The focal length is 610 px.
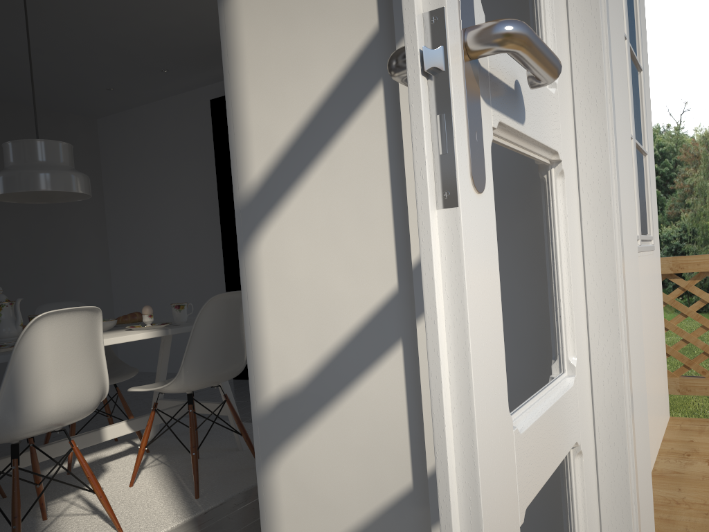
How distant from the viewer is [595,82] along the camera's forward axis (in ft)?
3.31

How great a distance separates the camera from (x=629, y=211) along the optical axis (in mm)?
1154

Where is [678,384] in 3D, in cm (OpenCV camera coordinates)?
(215, 63, 408)

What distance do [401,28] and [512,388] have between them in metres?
0.76

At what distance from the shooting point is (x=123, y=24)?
13.2 feet

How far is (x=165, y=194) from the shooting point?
578cm

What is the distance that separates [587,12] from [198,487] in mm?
2118

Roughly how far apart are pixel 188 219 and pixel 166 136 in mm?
814

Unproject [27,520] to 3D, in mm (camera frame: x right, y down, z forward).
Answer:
(-1230, 866, 2307)

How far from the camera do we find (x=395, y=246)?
53.0 inches

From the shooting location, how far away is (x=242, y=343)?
2.64 meters

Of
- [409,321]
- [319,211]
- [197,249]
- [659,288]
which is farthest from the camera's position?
[197,249]

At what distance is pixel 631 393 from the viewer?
1.06m

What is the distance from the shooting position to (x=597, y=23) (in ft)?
3.29

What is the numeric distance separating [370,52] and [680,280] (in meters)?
3.48

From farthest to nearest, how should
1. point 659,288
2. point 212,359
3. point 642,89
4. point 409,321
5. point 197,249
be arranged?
point 197,249 > point 659,288 > point 642,89 > point 212,359 > point 409,321

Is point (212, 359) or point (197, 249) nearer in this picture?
point (212, 359)

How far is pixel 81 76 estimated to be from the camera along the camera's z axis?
4949 mm

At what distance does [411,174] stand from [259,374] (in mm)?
656

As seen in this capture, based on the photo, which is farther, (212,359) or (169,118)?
(169,118)

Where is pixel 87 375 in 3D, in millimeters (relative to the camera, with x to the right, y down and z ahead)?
(-870, 277, 2000)

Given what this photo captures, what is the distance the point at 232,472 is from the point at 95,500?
55 cm

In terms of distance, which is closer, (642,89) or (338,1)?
(338,1)
